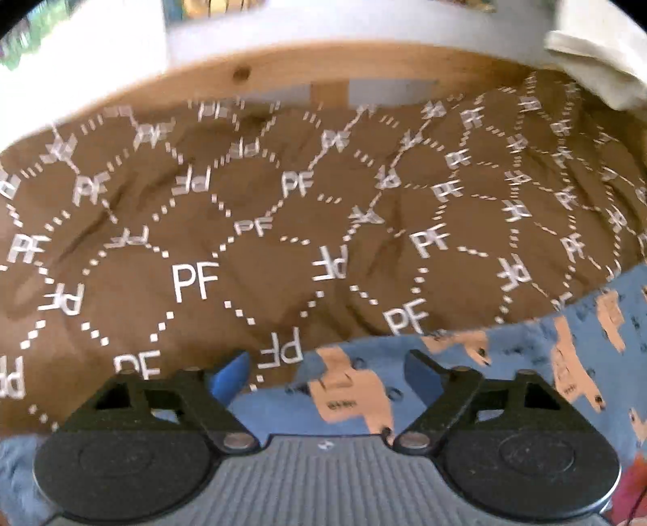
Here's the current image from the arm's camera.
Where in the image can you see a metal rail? No metal rail in view, so I can't say.
Point to the wooden bed rail, then give the depth in mm. <283, 69>, 287 mm
